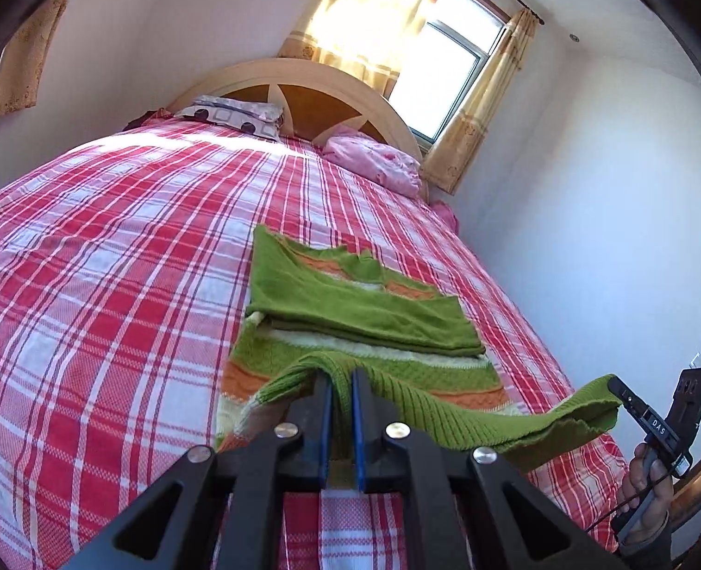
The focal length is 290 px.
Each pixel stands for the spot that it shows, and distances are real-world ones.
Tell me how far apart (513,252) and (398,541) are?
2.100 metres

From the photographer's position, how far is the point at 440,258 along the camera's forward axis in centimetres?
84.0

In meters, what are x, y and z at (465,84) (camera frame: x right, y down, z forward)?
(0.862, -1.511, 1.597)

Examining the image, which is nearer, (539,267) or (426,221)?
(426,221)

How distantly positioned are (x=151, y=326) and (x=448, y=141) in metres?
2.019

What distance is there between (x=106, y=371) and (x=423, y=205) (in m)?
1.564

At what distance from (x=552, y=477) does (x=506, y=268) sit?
1861 millimetres

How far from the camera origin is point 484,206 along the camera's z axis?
7.095 ft

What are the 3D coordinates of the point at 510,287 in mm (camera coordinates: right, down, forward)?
(1139, 3, 1790)

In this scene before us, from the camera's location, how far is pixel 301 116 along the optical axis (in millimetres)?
1552

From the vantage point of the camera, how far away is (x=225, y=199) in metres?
0.508

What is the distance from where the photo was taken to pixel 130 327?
21.6 centimetres

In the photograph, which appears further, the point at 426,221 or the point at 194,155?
the point at 426,221

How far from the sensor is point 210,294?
0.308 meters

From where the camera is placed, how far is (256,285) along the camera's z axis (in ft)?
1.066

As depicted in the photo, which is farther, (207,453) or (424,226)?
(424,226)

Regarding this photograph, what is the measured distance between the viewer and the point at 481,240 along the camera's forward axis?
2.212 meters

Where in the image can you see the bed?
(96,265)
